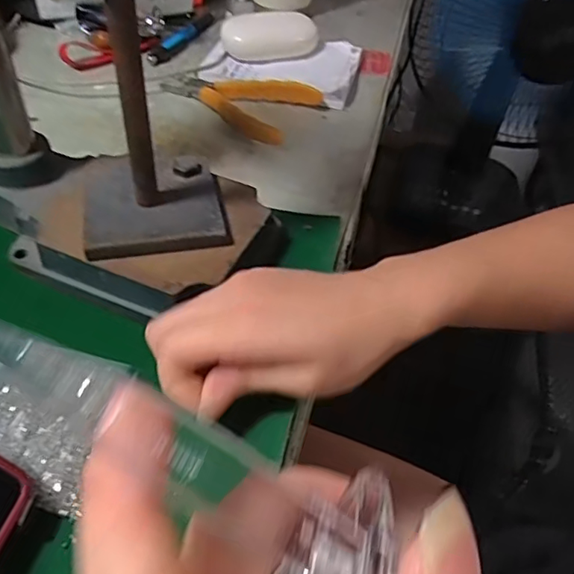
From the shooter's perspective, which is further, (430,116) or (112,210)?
(430,116)

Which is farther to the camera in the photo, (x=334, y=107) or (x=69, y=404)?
(x=334, y=107)

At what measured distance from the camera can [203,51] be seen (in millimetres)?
574

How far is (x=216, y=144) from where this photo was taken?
45.6cm

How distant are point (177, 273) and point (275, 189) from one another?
0.438 feet

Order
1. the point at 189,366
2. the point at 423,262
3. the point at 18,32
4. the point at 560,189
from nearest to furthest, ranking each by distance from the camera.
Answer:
the point at 189,366, the point at 423,262, the point at 18,32, the point at 560,189

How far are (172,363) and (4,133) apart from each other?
199mm

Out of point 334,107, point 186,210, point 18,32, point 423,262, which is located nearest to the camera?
point 423,262

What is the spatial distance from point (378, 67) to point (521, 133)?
0.983 feet

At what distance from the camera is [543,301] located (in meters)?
0.330

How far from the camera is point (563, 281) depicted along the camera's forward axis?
32.3 cm

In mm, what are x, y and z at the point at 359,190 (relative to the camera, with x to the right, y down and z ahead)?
(56, -75, 435)

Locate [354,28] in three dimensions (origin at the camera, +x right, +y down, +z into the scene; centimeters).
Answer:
(7.6, -29.5, 63.7)

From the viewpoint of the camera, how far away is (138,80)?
0.280 m

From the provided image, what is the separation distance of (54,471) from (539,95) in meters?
0.707

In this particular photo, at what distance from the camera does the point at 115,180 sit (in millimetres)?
348

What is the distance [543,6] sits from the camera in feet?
2.015

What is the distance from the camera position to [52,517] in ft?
0.808

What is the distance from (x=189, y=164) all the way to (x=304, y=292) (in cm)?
14.1

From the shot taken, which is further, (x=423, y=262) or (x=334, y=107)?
(x=334, y=107)

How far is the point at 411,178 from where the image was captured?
3.334ft

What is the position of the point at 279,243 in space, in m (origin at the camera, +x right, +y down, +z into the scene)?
(-0.005, -0.029, 0.375)

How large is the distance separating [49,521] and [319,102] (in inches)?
15.66
